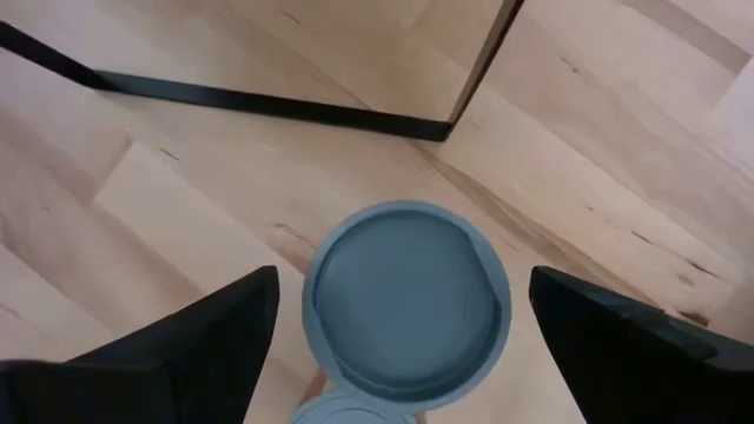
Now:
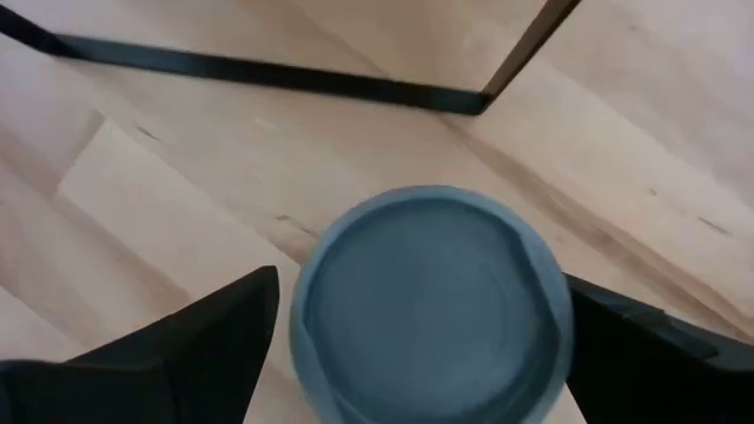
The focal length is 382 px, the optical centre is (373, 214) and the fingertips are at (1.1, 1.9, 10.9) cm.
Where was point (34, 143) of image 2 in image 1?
[76, 160]
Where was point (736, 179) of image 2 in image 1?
[664, 200]
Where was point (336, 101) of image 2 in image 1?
[326, 129]
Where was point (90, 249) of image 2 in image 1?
[119, 249]
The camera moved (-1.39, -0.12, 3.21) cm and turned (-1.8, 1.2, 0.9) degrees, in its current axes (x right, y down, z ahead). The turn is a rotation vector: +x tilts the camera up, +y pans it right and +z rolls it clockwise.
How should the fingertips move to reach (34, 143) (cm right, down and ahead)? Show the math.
Match in image 1: (76, 160)
Lens distortion: small
Corrected for the turn = (76, 160) rotated by (1.8, -1.2, -0.9) degrees = (61, 152)
Disparity in x = 61 - 34 = 27 px
Pixels from centre = 61 - 373 = -312 px
Depth = (focal length * move right - pixels from centre * move ahead) / disparity = (382 * (-1.39) - (-312) * 3.21) / 27 = (-530.98 - (-1001.52)) / 27 = 470.54 / 27 = 17.4 cm
Right of the camera: about -15.6 cm
Down from the camera: about -3.3 cm
From the fingertips = (right, down, depth) - fingertips = (-15.6, -3.3, 17.4) - (1.1, 1.9, 10.9) = (-16.7, -5.2, 6.5) cm
Between the fingers? no
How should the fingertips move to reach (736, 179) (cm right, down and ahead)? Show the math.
Match in image 1: (664, 200)
Lens distortion: small
Corrected for the turn = (664, 200) rotated by (1.8, -1.2, -0.9) degrees = (652, 184)
Disparity in x = 652 - 736 = -84 px
Pixels from centre = 652 - 373 = 279 px
Depth = (focal length * move right - pixels from centre * move ahead) / disparity = (382 * (-1.39) - 279 * 3.21) / (-84) = (-530.98 - 895.59) / (-84) = -1426.57 / (-84) = 17.0 cm
Right of the camera: about 16.4 cm
Down from the camera: about -1.6 cm
From the fingertips = (right, down, depth) - fingertips = (16.4, -1.6, 17.0) - (1.1, 1.9, 10.9) = (15.3, -3.5, 6.1) cm
Between the fingers? no
